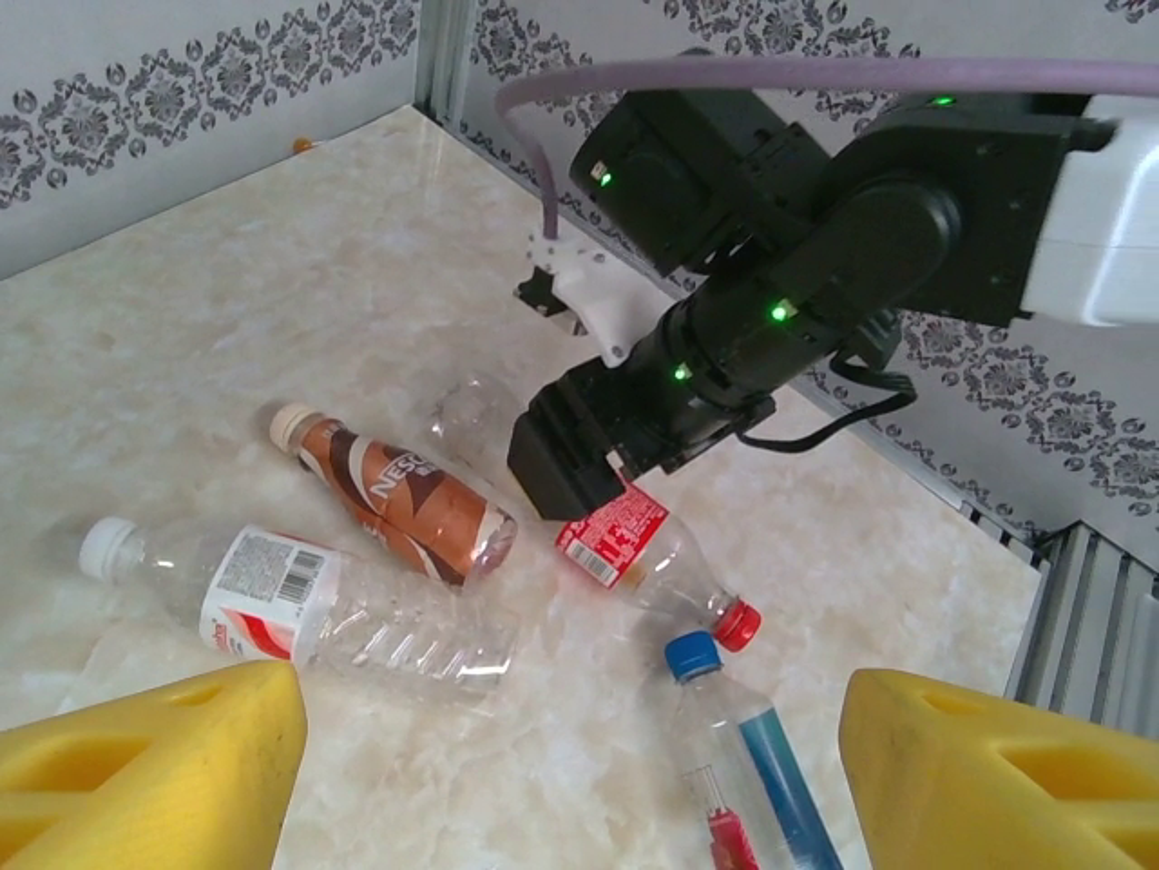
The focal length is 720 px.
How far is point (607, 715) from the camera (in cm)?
42.0
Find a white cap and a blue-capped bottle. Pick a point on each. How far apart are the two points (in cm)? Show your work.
White cap: pixel (105, 535), depth ≈ 36.1 cm
Blue-capped bottle: pixel (743, 774), depth ≈ 40.2 cm
Difference in the image plane ≈ 36.4 cm
Depth difference = 40.2 - 36.1 = 4.1 cm
Distance = √(difference in the image plane² + depth difference²) = √(36.4² + 4.1²) = 36.6 cm
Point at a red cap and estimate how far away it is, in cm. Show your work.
Pixel: (737, 624)
Opposite edges: (721, 643), (755, 609)
Size in the image = √((755 - 721)² + (643 - 609)²) = 48 px
Physical size ≈ 3.0 cm
Depth = focal length · physical size / size in the image = 720 · 3.0 / 48 = 45.0 cm
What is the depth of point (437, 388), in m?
0.518
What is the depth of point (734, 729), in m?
0.412
